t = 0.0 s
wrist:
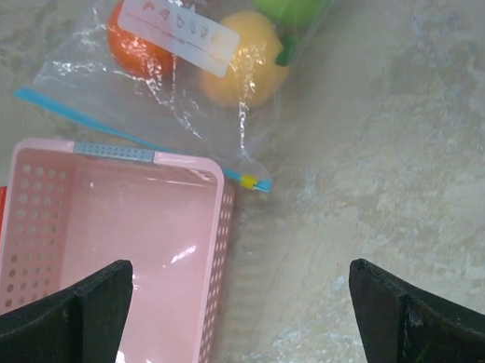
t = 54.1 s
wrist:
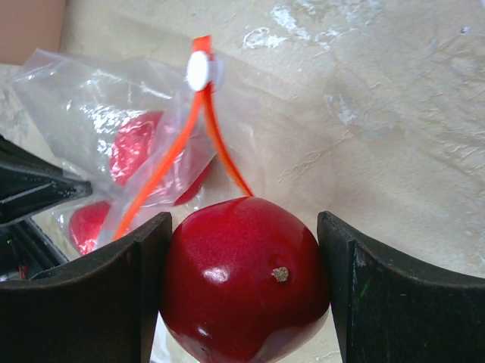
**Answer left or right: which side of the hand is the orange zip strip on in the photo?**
left

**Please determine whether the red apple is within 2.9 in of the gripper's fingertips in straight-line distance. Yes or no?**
yes

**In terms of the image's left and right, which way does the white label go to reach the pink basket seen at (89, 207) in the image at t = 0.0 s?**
left

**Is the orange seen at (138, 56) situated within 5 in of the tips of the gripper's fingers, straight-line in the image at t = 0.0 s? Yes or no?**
no

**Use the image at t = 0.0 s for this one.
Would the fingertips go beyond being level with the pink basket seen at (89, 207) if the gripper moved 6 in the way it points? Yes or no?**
no

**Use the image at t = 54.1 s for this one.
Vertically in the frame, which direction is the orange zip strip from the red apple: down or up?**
up

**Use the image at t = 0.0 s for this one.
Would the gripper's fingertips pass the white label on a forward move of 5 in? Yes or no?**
no

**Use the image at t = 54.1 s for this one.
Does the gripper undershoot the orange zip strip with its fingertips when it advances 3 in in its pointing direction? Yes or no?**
no

